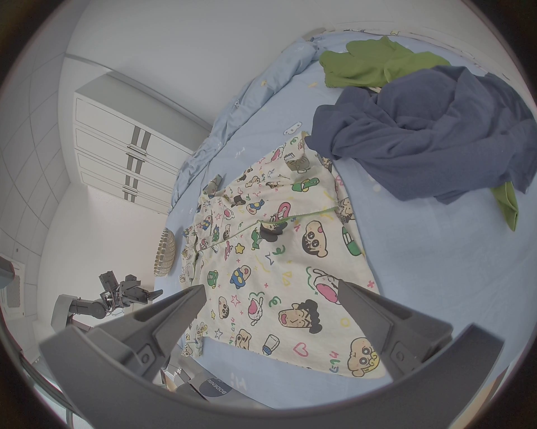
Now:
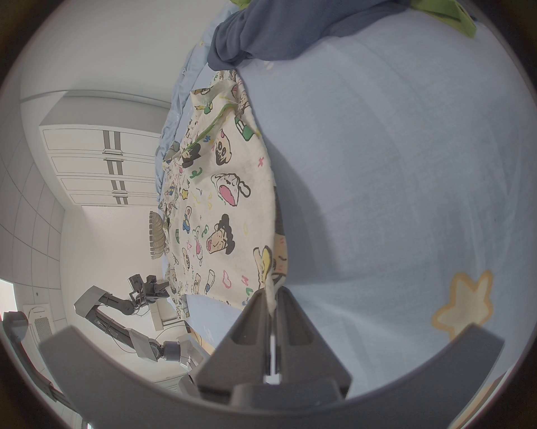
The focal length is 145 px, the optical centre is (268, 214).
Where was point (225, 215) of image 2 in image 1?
[311, 301]
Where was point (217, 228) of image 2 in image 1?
[296, 307]
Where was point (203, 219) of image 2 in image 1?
[271, 289]
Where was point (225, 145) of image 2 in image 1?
[320, 239]
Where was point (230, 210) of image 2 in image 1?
[322, 301]
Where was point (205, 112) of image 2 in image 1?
[294, 189]
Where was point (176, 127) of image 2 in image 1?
[214, 154]
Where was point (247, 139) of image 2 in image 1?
[352, 253]
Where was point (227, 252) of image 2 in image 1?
[312, 331]
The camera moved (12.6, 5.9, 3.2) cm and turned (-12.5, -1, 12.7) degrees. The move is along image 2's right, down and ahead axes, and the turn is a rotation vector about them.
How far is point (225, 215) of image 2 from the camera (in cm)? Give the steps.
Match in image 1: (311, 301)
Lens distortion: too large to triangulate
Estimated depth ≈ 15.0 cm
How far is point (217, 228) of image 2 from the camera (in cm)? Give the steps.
Match in image 1: (296, 307)
Lens distortion: too large to triangulate
Estimated depth ≈ 16.5 cm
